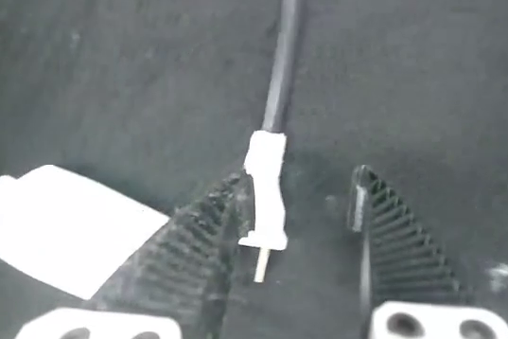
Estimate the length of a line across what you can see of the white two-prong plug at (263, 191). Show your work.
Actual size ~ 5.6 cm
Edge pixels: (263, 131), (263, 280)
Apparent size = 280 - 131 = 149 px
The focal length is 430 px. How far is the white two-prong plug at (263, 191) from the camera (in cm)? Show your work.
Distance = focal length * actual size / apparent size = 430 * 5.6 / 149 = 16.2 cm
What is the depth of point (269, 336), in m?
0.163
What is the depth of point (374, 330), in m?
0.073
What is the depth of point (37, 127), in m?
0.145
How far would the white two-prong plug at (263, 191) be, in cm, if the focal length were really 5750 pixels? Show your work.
Distance = focal length * actual size / apparent size = 5750 * 5.6 / 149 = 216.1 cm
